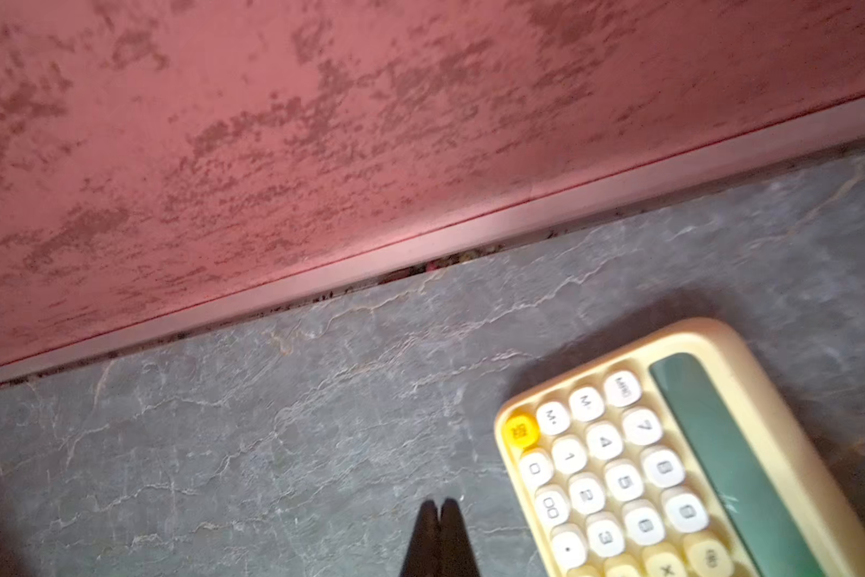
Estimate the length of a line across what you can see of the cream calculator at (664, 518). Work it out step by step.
Physical size ≈ 13.1 cm
Edges: (547, 571), (815, 451)
Size in the image = √((815 − 547)² + (571 − 451)²) = 294 px
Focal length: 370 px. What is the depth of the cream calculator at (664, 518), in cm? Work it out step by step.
Distance = focal length × physical size ÷ size in the image = 370 × 13.1 ÷ 294 = 16.5 cm
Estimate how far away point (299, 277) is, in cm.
30.8
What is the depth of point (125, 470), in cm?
35.1
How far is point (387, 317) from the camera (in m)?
0.27
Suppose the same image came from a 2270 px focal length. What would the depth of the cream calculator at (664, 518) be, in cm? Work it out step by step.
Distance = focal length × physical size ÷ size in the image = 2270 × 13.1 ÷ 294 = 101.1 cm
